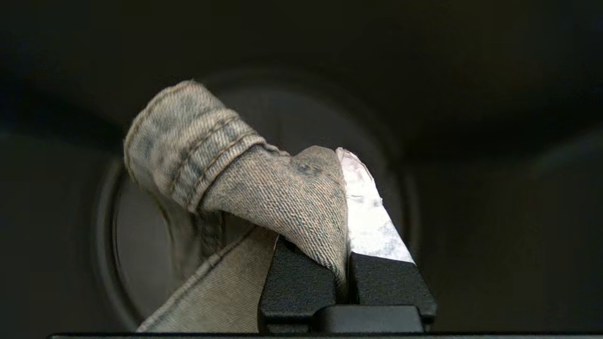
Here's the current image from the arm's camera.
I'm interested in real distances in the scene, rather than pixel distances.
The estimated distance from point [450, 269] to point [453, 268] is 0.7 centimeters.
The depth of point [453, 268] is 62.1 centimeters.
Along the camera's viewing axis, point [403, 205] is 69.0 centimeters out.
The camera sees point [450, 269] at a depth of 62.6 centimeters.
